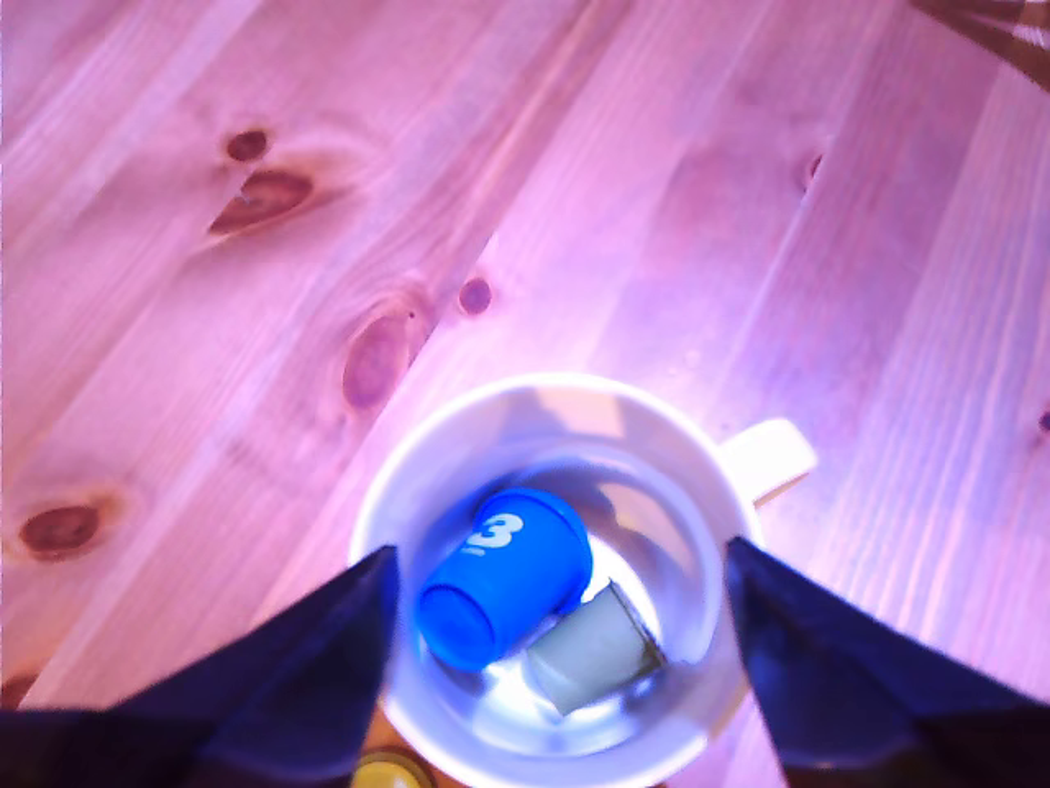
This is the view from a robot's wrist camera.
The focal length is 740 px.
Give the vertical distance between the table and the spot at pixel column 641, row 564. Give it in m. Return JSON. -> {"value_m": 0.019}
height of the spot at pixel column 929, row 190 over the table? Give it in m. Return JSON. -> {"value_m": 0.000}
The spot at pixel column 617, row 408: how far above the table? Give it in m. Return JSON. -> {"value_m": 0.075}
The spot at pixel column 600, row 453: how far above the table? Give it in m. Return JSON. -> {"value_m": 0.055}
